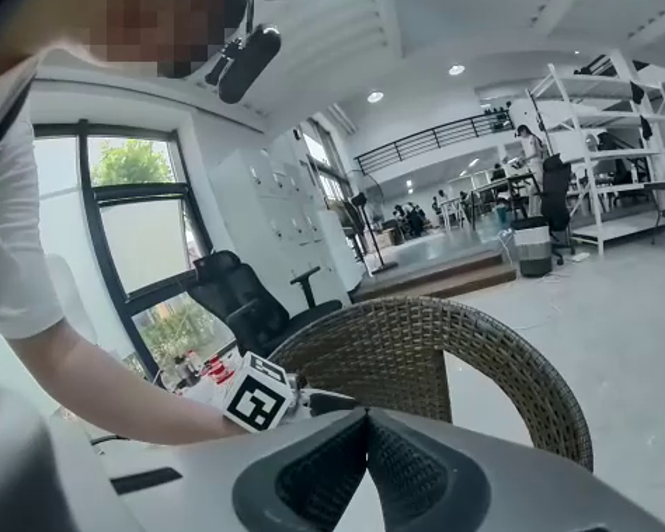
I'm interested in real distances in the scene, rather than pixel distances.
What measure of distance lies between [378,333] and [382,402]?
0.459 feet

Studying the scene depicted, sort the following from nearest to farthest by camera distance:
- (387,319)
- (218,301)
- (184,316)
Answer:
(387,319) → (218,301) → (184,316)

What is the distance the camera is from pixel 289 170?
2189 mm

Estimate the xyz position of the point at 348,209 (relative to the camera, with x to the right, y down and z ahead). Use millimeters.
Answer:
(302, -1112, 4186)

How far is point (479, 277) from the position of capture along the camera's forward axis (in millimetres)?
1724

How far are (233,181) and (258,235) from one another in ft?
1.625

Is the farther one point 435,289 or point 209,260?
point 435,289

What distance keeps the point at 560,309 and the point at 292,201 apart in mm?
2329

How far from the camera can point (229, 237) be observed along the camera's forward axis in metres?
1.809

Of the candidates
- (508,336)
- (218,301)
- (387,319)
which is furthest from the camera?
(218,301)

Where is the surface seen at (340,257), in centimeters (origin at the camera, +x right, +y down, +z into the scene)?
(9.1, -10.3, 257.0)

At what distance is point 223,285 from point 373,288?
1667 millimetres

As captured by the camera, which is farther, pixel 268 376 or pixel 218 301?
pixel 218 301

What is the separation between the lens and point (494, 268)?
5.731 ft

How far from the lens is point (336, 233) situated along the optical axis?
2671mm

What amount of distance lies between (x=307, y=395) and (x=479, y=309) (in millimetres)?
1600

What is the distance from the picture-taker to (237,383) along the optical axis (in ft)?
0.669

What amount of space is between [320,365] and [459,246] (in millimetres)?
3002

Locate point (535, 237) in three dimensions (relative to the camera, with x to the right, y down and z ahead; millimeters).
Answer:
(1727, -322, 1357)

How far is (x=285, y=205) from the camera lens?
191.9 centimetres

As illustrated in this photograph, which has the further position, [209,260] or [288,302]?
[288,302]

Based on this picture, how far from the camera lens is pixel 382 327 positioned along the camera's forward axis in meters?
0.356

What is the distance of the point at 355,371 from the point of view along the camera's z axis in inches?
14.52
